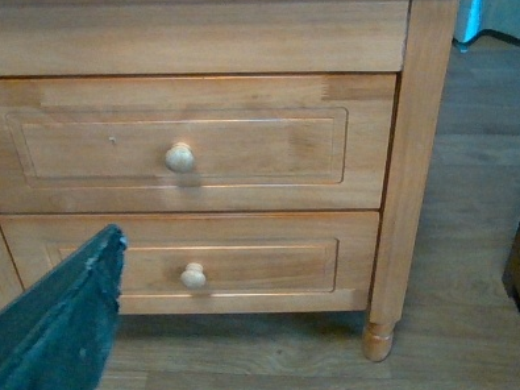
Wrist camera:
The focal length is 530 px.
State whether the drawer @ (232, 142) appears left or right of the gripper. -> Left
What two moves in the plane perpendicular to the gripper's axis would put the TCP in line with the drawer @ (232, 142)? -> Left by 45 millimetres / down by 183 millimetres
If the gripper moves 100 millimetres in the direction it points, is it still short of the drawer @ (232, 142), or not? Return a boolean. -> True
